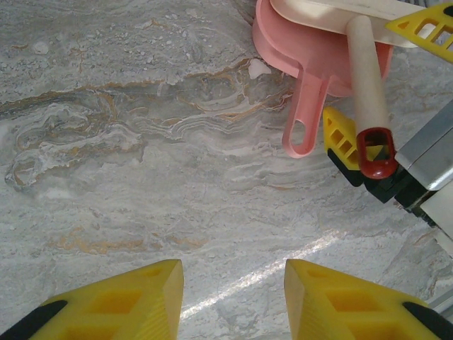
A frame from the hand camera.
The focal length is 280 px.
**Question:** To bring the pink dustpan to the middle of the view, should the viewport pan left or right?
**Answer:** right

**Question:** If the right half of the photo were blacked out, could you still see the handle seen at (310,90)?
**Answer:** no

